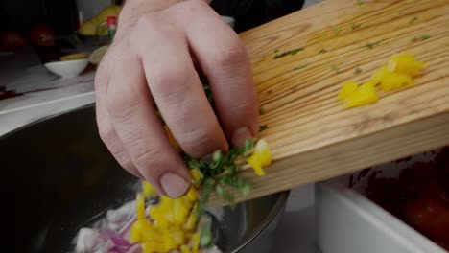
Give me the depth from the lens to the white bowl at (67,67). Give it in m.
about 1.489 meters
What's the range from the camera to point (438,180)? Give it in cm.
about 71.2 centimeters
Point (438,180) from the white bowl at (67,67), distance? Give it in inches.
about 40.0 inches
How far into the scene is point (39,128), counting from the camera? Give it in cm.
about 89.8 centimeters
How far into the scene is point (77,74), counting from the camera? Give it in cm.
about 151.6 centimeters
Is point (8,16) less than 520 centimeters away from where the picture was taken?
yes
